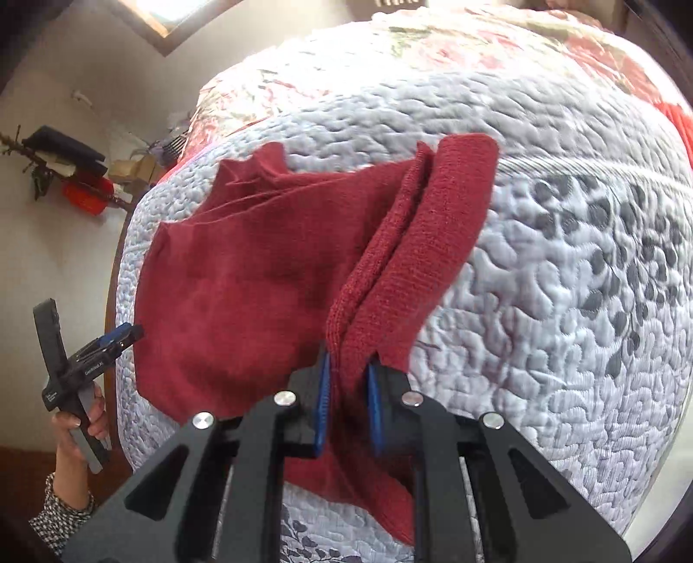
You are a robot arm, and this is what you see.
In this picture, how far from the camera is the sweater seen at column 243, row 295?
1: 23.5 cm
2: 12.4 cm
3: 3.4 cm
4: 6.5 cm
1
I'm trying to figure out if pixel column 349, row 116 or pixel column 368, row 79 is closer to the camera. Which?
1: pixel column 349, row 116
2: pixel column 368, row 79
1
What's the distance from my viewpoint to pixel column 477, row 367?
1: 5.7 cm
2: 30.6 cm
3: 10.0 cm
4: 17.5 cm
4
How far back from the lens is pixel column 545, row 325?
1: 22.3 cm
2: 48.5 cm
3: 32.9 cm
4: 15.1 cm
4
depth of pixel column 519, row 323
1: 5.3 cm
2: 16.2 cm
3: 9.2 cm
2
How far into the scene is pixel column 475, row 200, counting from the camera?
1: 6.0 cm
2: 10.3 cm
2
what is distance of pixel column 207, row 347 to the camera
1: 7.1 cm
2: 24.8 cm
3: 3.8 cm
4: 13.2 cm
2
